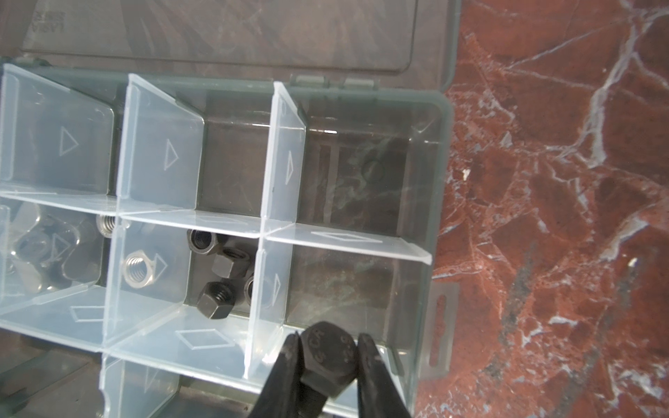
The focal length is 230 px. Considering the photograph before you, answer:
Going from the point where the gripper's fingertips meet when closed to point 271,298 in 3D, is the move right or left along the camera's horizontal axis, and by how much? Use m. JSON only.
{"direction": "left", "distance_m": 0.028}

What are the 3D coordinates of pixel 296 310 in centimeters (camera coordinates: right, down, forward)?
(-2.0, 6.4, 16.0)

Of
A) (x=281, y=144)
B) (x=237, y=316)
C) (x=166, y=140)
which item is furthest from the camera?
(x=237, y=316)

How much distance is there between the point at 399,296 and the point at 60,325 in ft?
0.624

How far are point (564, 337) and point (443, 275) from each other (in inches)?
3.00

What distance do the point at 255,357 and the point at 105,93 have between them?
0.576 ft

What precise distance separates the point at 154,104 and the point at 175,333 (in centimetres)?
11.8

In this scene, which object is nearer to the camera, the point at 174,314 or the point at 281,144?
the point at 281,144

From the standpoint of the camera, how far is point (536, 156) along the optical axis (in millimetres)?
140

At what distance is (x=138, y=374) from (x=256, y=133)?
5.95 inches

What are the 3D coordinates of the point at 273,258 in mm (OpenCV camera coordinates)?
(-27, 23, 119)

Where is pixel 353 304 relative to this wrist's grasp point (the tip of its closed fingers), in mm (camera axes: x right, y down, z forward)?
(19, 8, 61)

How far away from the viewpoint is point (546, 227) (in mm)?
140

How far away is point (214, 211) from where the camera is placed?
0.546 ft

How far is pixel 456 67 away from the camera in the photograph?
0.145 m

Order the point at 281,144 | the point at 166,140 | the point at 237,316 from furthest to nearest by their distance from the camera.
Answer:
the point at 237,316
the point at 166,140
the point at 281,144

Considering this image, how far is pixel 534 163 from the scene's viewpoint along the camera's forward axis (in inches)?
5.54

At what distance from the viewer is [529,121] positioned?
0.141m

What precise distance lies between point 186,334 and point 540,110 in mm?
240

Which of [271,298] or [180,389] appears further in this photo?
[180,389]

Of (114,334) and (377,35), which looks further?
(377,35)

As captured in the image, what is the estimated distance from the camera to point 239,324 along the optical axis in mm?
152

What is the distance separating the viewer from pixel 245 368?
10.6cm

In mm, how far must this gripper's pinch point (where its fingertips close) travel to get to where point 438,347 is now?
55

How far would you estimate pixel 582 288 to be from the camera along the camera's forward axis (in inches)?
5.45

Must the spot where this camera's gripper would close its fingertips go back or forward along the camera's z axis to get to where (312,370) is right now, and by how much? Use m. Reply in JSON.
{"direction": "back", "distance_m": 0.018}

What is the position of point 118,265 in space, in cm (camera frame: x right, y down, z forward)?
(-10.2, 2.5, 11.6)
